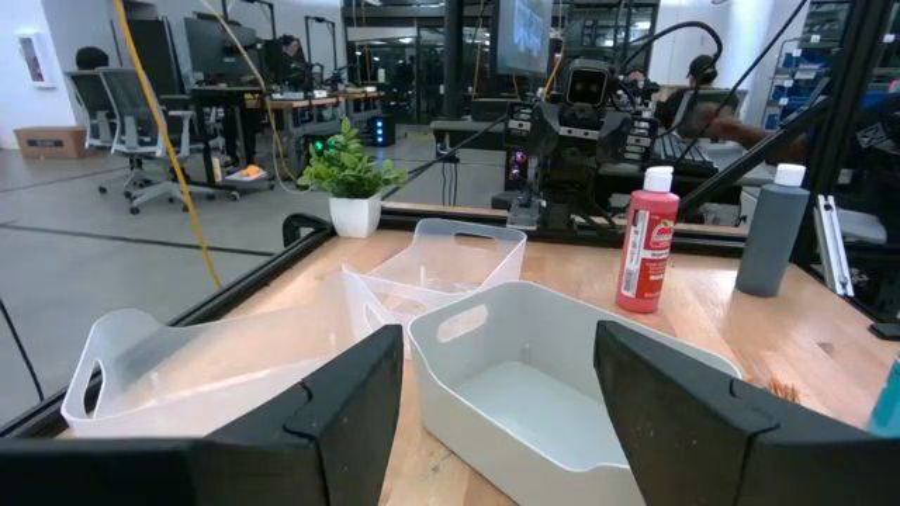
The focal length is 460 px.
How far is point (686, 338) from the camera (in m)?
0.48
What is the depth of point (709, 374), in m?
0.08
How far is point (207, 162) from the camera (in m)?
3.86
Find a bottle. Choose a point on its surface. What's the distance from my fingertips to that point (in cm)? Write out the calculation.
Where the fingertips would meet: at (496, 337), depth ≈ 11.0 cm
Bottle: at (654, 201), depth ≈ 48.0 cm
Ahead = object depth − fingertip depth = 48.0 − 11.0 = 37.0 cm
Right of the fingertips ≈ 20.2 cm
Down from the fingertips ≈ -7.9 cm
Distance = √(ahead² + right² + down²) = √(37.0² + 20.2² + (-7.9)²) = 42.9 cm
